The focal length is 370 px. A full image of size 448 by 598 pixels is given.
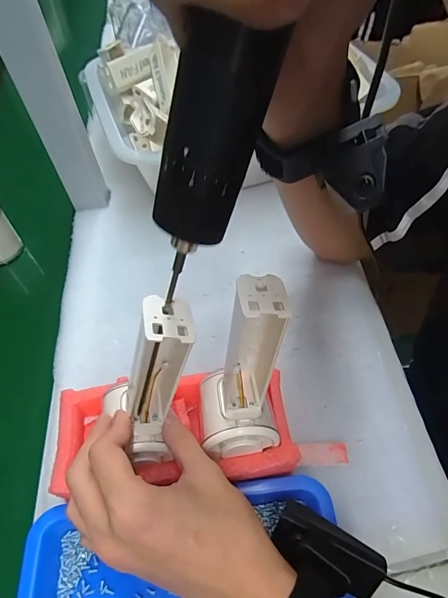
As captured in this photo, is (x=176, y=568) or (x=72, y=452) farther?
(x=72, y=452)

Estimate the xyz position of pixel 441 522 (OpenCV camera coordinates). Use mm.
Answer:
(169, 174, 246)

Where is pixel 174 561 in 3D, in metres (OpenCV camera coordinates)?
(-0.026, 0.137, 0.170)

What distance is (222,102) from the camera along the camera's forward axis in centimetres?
14.8

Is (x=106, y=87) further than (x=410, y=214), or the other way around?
(x=106, y=87)

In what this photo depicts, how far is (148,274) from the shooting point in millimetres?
449

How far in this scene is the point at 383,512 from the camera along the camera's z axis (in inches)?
10.03

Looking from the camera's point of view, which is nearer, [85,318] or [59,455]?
[59,455]

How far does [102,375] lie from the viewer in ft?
1.16

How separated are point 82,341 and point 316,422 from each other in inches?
9.64

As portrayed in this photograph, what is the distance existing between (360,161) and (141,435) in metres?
0.21

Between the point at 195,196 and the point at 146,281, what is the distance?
11.61 inches

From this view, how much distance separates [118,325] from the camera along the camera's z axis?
1.294ft

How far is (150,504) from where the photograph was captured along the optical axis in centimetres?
17.7

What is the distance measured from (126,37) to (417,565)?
84.2 centimetres

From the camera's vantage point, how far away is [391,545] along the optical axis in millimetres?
238

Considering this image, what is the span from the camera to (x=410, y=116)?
12.84 inches

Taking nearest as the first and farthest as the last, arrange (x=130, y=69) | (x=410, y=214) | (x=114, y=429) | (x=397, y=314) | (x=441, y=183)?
1. (x=114, y=429)
2. (x=441, y=183)
3. (x=410, y=214)
4. (x=397, y=314)
5. (x=130, y=69)

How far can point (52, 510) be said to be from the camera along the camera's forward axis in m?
0.25

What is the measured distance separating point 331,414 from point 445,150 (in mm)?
221

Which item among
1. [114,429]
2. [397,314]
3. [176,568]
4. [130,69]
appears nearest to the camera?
[176,568]

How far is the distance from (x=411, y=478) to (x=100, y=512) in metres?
0.24

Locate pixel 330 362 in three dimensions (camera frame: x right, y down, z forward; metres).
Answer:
(0.104, 0.065, 0.346)
